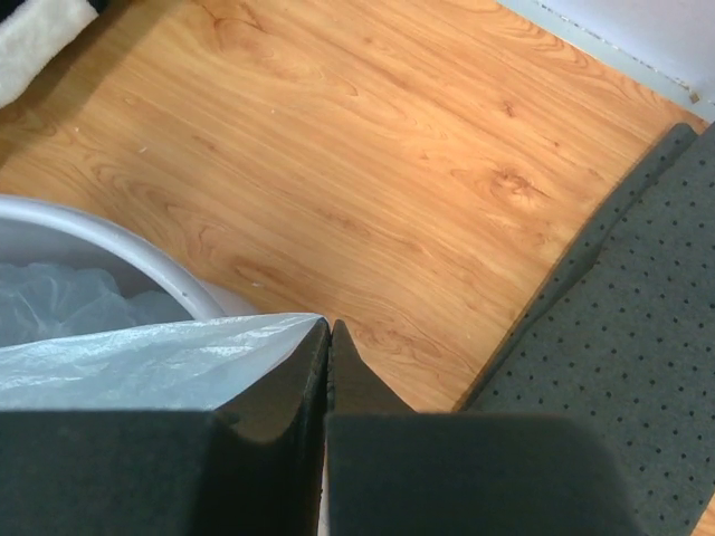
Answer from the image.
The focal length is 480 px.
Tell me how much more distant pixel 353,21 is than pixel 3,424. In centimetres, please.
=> approx. 42.4 centimetres
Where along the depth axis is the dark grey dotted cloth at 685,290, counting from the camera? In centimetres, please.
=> approx. 42.1 centimetres
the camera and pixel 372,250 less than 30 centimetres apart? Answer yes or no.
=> no
